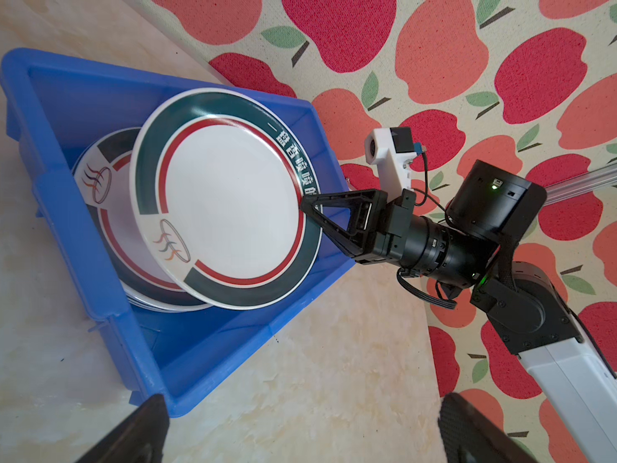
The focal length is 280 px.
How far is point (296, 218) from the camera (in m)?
0.295
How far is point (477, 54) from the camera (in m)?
0.475
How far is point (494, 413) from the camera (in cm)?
71.2
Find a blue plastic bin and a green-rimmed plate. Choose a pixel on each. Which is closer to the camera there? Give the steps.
Blue plastic bin: at (73, 100), depth ≈ 21.6 cm
Green-rimmed plate: at (223, 176), depth ≈ 25.0 cm
Comparison: 21.6 < 25.0
Answer: blue plastic bin
